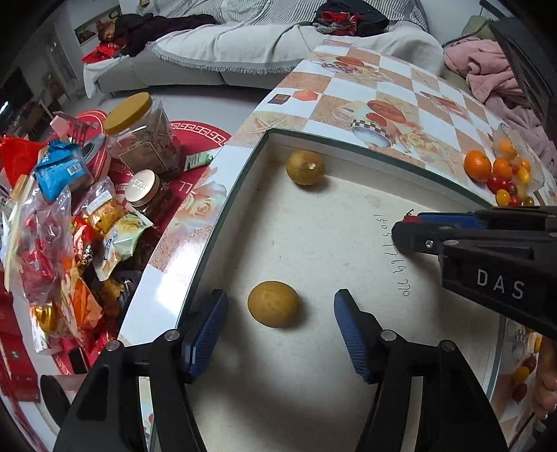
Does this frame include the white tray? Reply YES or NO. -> YES
